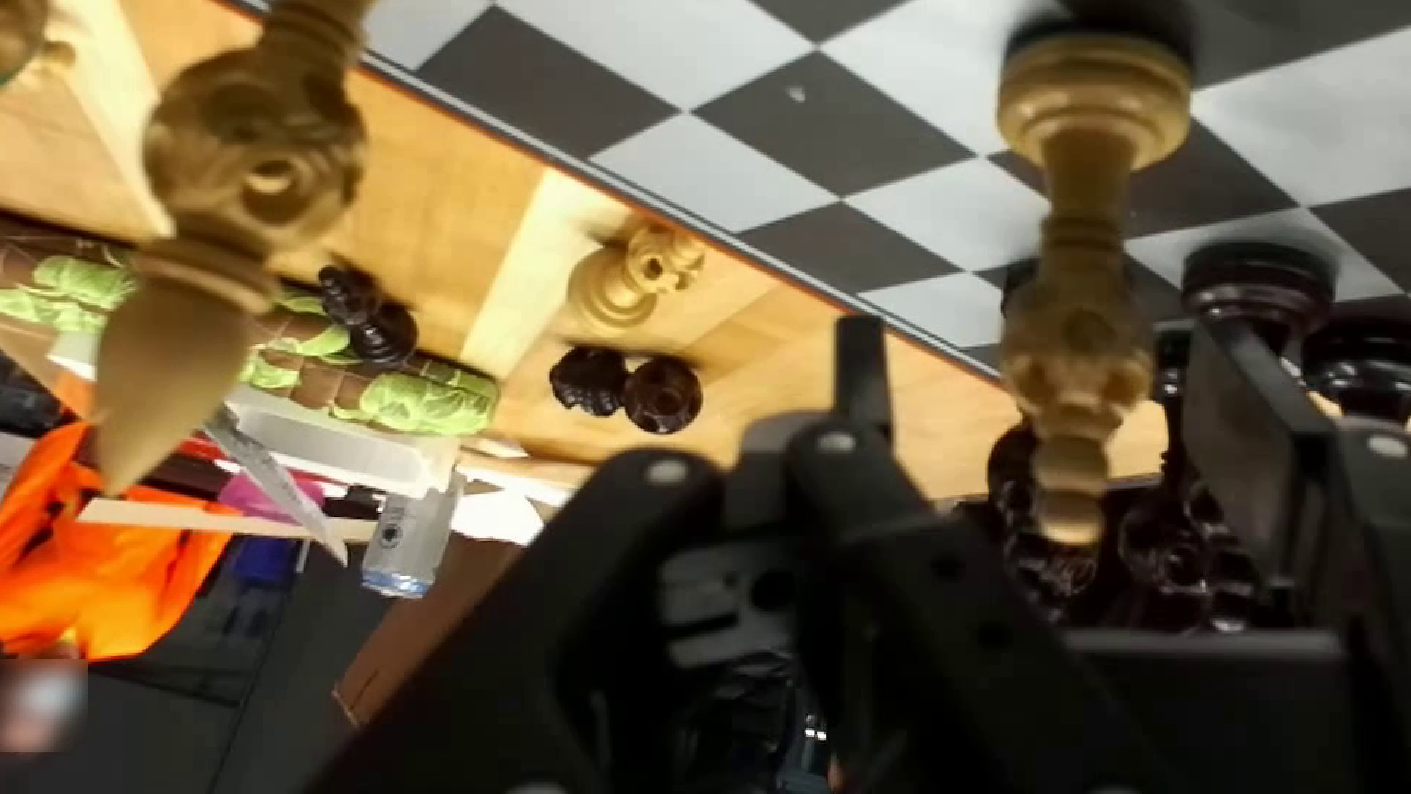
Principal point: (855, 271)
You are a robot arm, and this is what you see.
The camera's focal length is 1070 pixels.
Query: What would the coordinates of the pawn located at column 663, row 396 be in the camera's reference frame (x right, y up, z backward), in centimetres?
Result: (-7.8, -5.4, -44.7)
